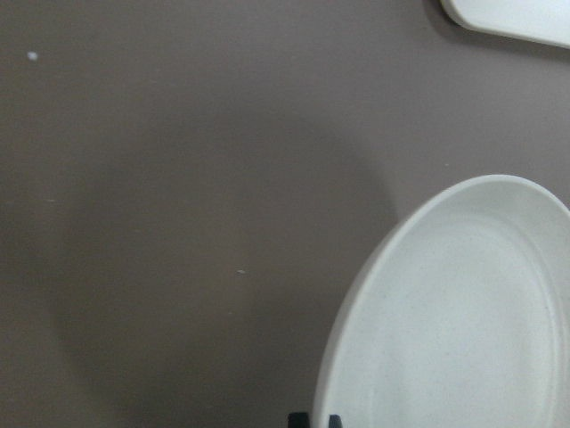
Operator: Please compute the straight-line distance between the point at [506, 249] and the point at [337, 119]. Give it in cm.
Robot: 11.5
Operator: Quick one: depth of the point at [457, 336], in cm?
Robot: 20.9
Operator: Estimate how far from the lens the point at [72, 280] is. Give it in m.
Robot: 0.148
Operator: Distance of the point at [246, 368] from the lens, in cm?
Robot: 18.2
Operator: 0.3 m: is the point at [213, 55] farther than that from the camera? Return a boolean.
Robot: False
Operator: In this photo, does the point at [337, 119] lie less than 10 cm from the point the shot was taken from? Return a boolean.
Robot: False
